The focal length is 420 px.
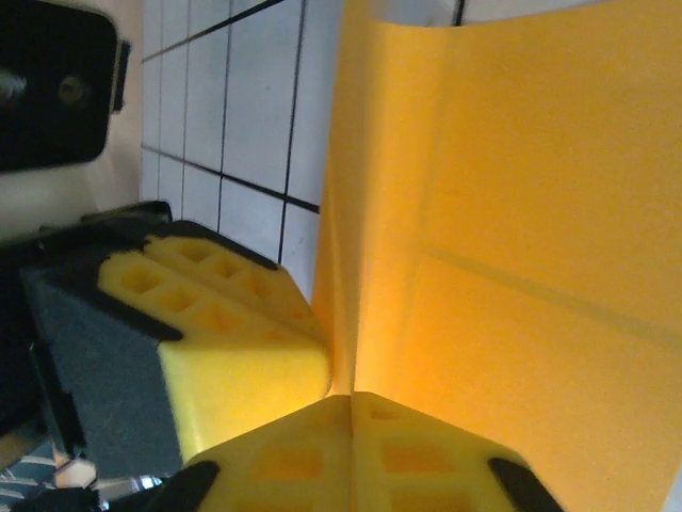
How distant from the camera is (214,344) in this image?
0.301ft

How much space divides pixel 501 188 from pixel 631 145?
0.107 ft

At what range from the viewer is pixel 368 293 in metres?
0.17

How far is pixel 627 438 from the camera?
0.09 metres

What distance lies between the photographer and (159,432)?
0.316ft

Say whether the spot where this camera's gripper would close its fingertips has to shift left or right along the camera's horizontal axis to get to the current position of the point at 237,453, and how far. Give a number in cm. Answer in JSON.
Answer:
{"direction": "left", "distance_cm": 1.8}

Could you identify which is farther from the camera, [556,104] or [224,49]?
[224,49]

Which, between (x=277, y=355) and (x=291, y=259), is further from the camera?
(x=291, y=259)

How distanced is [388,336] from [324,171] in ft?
0.26

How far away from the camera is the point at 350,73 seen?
0.17 meters

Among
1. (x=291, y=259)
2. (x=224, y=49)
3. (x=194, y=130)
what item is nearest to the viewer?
(x=291, y=259)

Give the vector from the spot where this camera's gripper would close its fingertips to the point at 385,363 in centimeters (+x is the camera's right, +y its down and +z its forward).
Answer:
(1.5, 0.5, 6.9)

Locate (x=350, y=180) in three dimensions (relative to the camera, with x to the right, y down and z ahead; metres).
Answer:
(0.004, -0.033, 0.172)

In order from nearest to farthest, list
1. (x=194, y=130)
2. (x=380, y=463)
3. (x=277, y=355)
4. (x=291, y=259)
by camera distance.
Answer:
(x=380, y=463)
(x=277, y=355)
(x=291, y=259)
(x=194, y=130)

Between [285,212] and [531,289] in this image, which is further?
[285,212]

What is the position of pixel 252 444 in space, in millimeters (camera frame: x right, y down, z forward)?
(-15, 30, 69)

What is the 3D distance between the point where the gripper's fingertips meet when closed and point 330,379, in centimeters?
1.5

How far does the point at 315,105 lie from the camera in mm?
194

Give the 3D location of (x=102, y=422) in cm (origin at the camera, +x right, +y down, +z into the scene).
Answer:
(-5.9, 4.0, 10.4)

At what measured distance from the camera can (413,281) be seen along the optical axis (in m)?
0.15

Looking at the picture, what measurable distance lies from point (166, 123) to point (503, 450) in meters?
0.45

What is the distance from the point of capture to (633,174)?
91mm

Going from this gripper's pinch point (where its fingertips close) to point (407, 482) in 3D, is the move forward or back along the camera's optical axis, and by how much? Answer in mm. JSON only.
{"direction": "back", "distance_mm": 35}

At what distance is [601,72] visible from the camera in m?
0.10

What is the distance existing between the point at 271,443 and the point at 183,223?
90 mm

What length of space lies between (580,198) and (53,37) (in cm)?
13.4

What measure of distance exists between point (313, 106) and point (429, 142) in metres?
0.08
